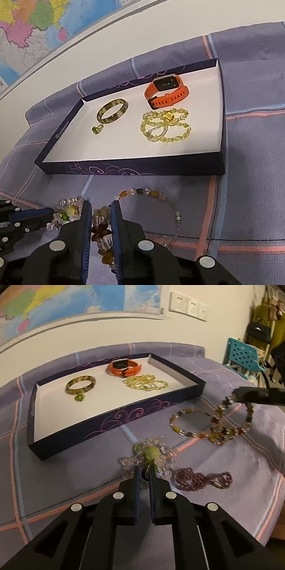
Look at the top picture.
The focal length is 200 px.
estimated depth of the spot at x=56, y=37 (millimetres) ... 417
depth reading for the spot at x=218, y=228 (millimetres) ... 144
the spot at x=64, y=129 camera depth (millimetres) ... 376
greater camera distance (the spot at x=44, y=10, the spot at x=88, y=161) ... spot at x=44, y=10
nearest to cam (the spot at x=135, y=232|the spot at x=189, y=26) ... spot at x=135, y=232
